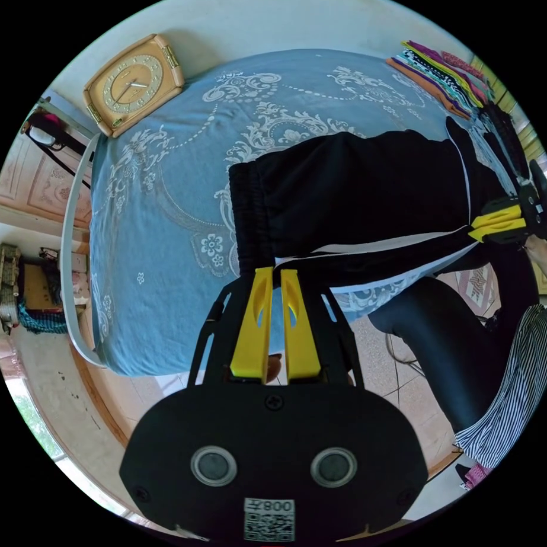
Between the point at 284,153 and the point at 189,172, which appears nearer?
the point at 284,153

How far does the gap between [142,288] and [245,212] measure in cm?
43.6

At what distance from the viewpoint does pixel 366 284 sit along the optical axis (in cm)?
35.0

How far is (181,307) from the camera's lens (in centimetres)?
43.7

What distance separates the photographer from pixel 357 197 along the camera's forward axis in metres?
0.329

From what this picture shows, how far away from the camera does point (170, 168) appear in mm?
488

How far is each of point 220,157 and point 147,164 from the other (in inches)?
15.04

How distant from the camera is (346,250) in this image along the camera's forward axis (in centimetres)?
33.8

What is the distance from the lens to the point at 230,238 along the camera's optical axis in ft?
1.425

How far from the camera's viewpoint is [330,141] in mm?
325

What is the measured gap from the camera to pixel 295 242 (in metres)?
0.340

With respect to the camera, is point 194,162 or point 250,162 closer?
point 250,162

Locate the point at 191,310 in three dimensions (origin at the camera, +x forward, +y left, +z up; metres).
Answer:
(0.433, 0.235, -0.105)

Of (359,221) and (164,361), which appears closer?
(359,221)

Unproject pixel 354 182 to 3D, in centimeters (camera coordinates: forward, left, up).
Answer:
(32.4, -18.6, 21.1)

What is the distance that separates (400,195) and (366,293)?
0.275 m

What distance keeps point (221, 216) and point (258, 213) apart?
14.7 centimetres

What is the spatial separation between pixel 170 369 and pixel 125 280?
0.364 meters

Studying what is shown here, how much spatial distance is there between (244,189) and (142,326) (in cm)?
54.4

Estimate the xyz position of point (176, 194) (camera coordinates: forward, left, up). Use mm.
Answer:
(474, 331, 272)

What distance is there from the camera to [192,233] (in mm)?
451
